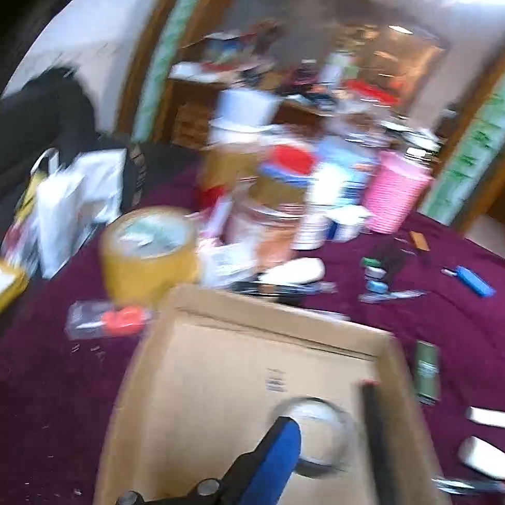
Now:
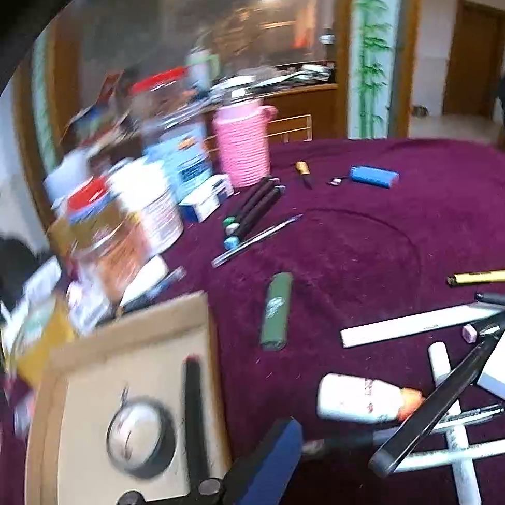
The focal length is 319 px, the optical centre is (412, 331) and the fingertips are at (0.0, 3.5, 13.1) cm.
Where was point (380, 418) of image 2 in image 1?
[498, 476]
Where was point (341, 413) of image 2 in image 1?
[479, 466]
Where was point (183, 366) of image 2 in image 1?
[357, 387]
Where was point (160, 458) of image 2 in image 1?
[339, 464]
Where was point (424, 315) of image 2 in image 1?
out of view
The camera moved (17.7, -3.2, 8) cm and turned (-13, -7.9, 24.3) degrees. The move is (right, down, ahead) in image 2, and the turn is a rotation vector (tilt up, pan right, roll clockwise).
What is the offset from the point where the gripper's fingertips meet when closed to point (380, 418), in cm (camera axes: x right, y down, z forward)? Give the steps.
Match in image 1: (498, 476)
Lens distortion: too large to triangulate
Depth ≈ 19.0 cm
Right of the camera ≈ -2.0 cm
Down from the camera ≈ 5.3 cm
From the fingertips = (right, down, depth) - fingertips = (-2.0, 5.3, 19.0) - (0.0, 3.5, 13.1) = (-2.0, 1.8, 5.9) cm
Between the fingers? no
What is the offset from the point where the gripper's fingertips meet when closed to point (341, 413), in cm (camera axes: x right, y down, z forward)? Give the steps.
Match in image 1: (479, 466)
Lens distortion: too large to triangulate
Depth ≈ 18.6 cm
Right of the camera ≈ -4.3 cm
Down from the camera ≈ 5.0 cm
From the fingertips = (right, down, depth) - fingertips = (-4.3, 5.0, 18.6) - (0.0, 3.5, 13.1) = (-4.3, 1.5, 5.5) cm
Between the fingers? no
